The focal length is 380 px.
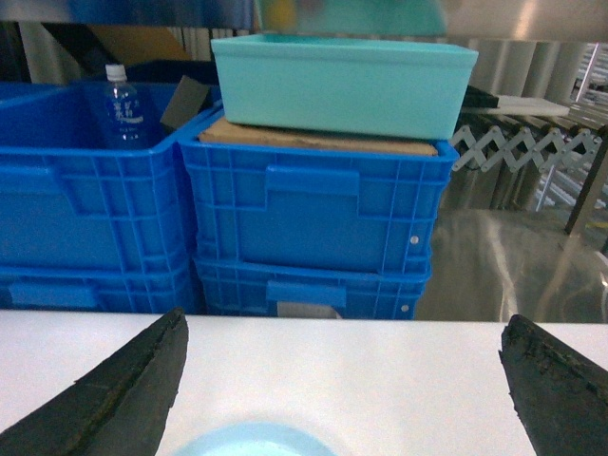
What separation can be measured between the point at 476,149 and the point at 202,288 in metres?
1.12

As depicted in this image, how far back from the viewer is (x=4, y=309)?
1.624 feet

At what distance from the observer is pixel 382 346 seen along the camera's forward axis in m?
0.45

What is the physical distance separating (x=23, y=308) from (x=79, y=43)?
3.124 ft

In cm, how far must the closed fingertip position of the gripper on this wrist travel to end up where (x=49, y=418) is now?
6.5

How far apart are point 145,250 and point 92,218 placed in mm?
66

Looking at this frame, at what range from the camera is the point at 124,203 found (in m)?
0.41

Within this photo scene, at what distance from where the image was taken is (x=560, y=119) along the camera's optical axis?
138.8cm

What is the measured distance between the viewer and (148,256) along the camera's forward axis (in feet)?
1.46

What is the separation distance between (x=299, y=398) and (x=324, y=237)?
0.19 meters

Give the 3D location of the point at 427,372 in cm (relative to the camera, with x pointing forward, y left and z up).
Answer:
(41.5, -12.7, -14.9)

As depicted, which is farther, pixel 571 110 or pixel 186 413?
pixel 571 110

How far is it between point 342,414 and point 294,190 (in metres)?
0.24

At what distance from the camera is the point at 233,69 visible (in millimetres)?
462

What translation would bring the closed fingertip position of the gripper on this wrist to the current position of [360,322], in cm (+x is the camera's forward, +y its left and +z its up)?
(37.7, -5.3, -8.4)

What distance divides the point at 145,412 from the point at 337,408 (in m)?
0.33

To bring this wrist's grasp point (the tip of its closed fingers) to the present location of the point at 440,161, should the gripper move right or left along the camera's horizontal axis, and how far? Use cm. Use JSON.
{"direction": "right", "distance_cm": 13.0}

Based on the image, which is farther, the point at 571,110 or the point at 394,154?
the point at 571,110

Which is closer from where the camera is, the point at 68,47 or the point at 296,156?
the point at 296,156

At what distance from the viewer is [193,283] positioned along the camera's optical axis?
517mm

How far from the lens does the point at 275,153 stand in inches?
16.24

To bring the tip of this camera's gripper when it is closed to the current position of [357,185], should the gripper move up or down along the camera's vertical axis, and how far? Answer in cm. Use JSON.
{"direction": "up", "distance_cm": 7.9}

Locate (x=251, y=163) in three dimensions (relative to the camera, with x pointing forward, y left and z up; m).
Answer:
(0.423, 0.067, 0.082)

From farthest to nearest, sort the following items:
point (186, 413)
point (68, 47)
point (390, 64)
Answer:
point (68, 47)
point (390, 64)
point (186, 413)

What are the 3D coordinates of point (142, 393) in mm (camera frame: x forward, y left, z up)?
(76, 34, -32)

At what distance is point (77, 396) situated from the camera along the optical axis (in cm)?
6.7

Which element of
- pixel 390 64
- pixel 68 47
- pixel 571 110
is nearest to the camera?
pixel 390 64
